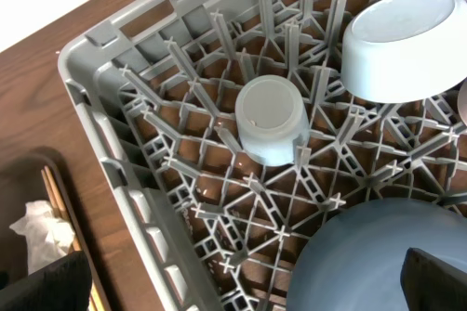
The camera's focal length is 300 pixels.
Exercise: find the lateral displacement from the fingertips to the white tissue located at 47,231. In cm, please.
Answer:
It comes to 24.1 cm left.
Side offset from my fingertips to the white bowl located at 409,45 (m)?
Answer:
My estimate is 0.124 m right.
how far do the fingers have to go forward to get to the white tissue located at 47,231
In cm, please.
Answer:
About 21.9 cm.
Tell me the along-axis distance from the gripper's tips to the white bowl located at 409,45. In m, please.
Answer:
Something like 0.179 m.
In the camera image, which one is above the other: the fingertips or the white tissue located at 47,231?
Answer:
In the camera image, the white tissue located at 47,231 is above the fingertips.
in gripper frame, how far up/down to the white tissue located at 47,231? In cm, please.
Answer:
Move the gripper 14.9 cm down.
